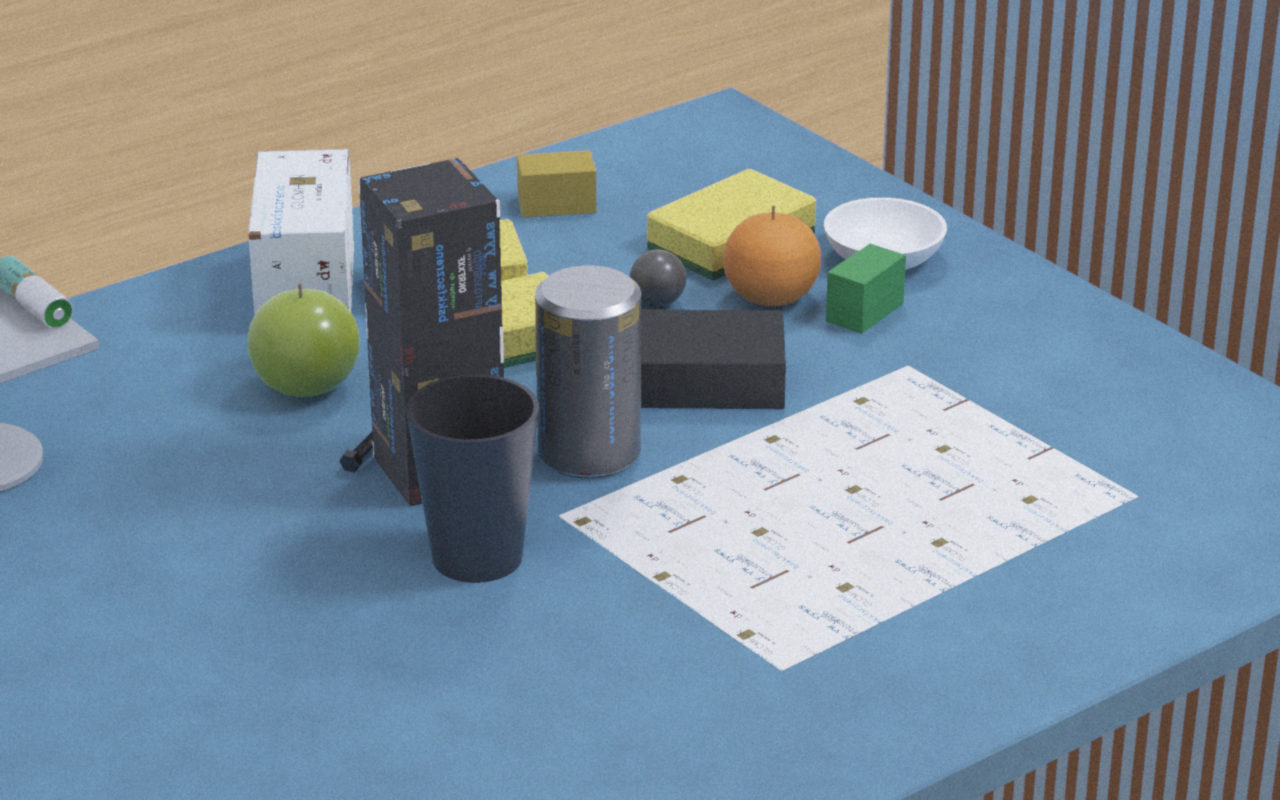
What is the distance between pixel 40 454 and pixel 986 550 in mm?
602

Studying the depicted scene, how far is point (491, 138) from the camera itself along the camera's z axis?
13.758 ft

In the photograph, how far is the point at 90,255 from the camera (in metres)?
3.893

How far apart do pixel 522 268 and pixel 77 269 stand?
188.9cm

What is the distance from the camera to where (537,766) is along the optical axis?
164.7 centimetres

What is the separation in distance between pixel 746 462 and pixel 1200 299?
1.766ft

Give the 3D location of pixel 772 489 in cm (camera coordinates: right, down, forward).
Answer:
(8.3, 5.6, 189.1)

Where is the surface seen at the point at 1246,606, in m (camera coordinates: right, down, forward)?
(0.359, 0.122, 1.780)

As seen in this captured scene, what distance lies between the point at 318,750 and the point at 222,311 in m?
0.513

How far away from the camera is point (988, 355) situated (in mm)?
2037

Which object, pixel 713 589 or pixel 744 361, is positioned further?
pixel 744 361

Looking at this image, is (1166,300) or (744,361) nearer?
(744,361)

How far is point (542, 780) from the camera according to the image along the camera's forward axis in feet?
5.368

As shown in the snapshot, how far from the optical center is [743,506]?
187.4 cm

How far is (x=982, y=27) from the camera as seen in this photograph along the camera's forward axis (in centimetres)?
241.0

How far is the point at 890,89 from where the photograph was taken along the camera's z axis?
253.2 cm

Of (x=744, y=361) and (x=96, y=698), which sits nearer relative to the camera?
(x=96, y=698)
